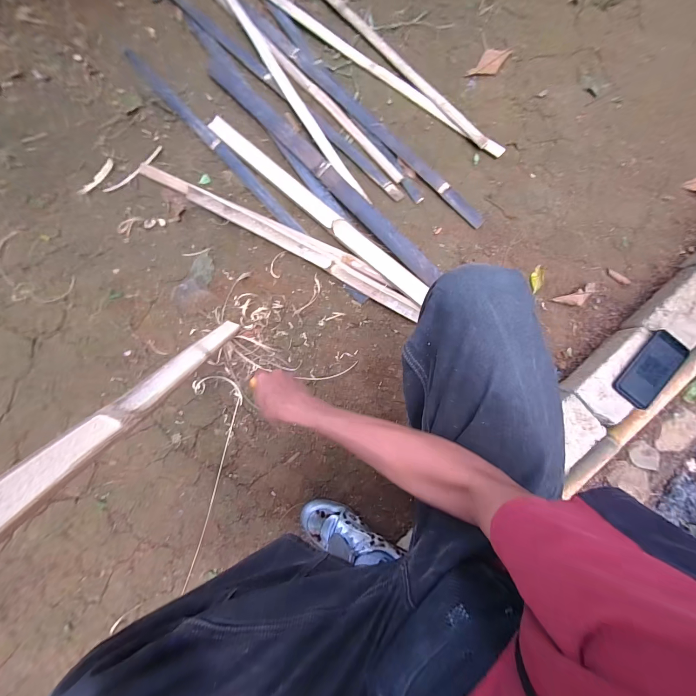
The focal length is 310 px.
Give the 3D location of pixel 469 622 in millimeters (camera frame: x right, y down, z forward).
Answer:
(116, 261, 294)

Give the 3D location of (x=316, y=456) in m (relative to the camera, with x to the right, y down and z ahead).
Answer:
(-0.069, 0.239, 0.678)

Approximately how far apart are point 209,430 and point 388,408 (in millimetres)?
400

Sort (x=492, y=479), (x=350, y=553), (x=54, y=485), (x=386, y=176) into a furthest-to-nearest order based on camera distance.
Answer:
(x=386, y=176) → (x=350, y=553) → (x=492, y=479) → (x=54, y=485)

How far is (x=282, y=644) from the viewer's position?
12.69 inches

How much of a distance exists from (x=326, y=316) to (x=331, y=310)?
0.063ft

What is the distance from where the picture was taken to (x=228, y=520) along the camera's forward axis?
67.2 cm

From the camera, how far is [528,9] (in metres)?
0.801

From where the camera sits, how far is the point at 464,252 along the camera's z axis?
0.743 meters

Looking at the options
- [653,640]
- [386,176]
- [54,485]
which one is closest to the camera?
[653,640]

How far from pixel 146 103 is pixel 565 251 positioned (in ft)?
3.617

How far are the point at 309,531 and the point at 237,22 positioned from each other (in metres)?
1.236

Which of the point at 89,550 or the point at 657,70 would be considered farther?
the point at 657,70

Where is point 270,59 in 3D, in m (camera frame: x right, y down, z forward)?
(-0.194, -0.726, 0.770)

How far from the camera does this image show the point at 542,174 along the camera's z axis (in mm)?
763

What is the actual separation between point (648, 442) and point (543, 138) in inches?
29.67

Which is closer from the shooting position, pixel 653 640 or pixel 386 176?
pixel 653 640

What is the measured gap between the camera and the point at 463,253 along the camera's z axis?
74.4 centimetres

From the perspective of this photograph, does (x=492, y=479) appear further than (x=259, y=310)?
No

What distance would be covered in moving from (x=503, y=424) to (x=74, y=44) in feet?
4.380

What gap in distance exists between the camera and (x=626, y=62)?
0.783 m

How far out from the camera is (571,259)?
2.431ft

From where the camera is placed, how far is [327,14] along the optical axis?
0.801m
